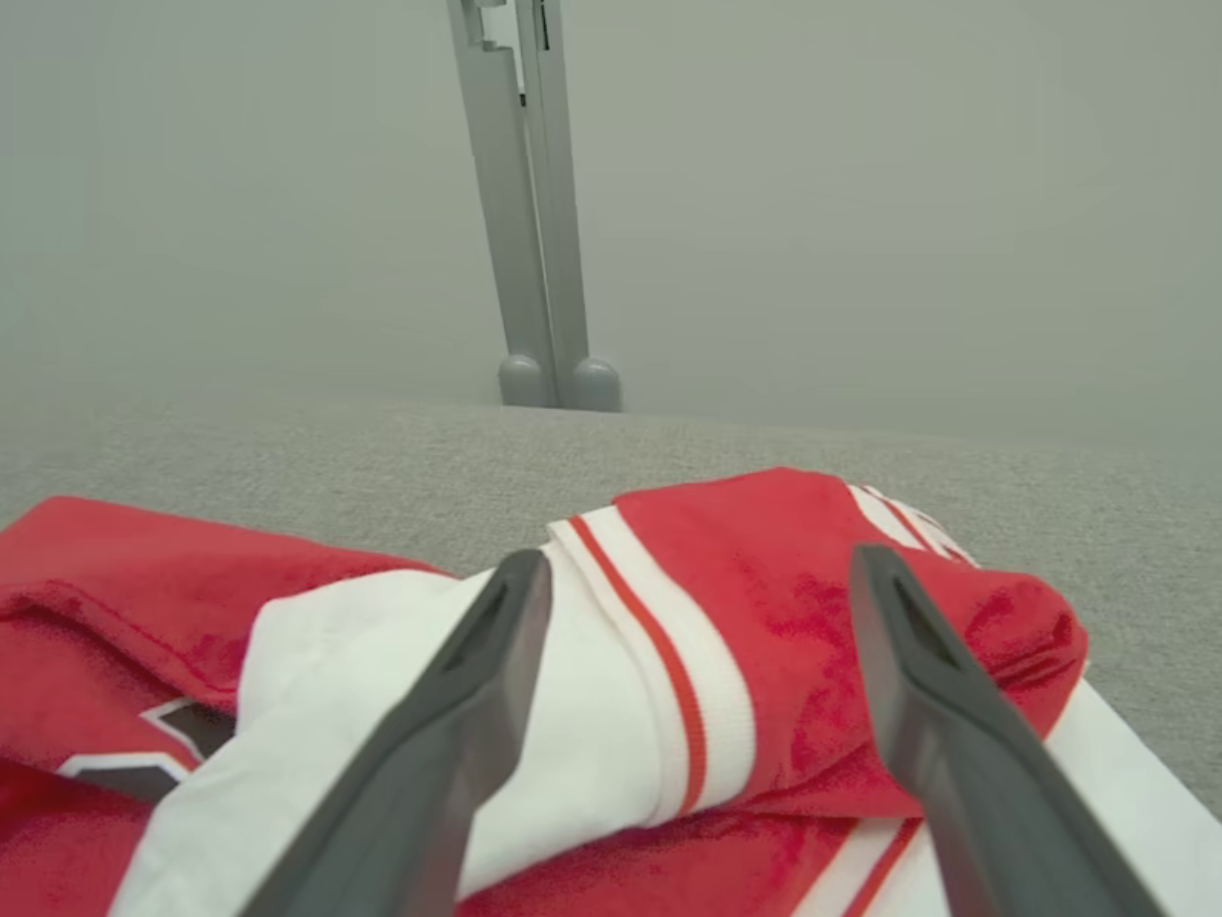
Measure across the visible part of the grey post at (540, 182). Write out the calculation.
Physical size ≈ 7.4 cm
Edges: (479, 192), (574, 178)
Size in the image = √((574 - 479)² + (192 - 178)²) = 96 px
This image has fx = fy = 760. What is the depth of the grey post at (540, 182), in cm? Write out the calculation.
Depth = focal length · physical size / size in the image = 760 · 7.4 / 96 = 58.6 cm
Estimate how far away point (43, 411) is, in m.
0.349
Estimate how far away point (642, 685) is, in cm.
15.2
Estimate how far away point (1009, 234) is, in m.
0.525
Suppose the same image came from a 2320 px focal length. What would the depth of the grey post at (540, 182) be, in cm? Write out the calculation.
Depth = focal length · physical size / size in the image = 2320 · 7.4 / 96 = 178.8 cm
